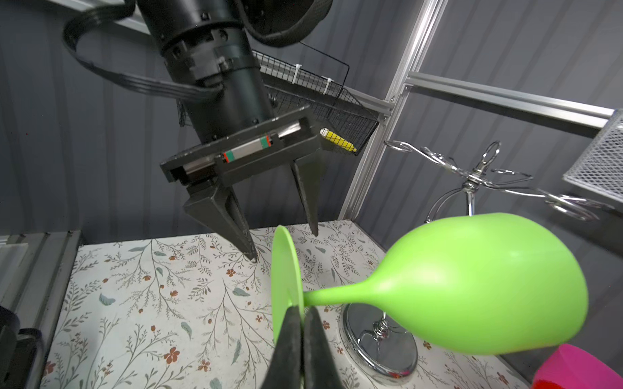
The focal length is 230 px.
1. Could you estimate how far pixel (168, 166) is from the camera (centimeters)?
Around 13.5 centimeters
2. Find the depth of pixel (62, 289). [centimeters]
Around 33.6 centimeters
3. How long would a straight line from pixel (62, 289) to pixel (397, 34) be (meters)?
Around 0.863 meters
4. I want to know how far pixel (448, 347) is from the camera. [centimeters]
Around 10.4 centimeters
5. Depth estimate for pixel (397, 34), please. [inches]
Around 24.3 inches
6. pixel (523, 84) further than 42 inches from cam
No
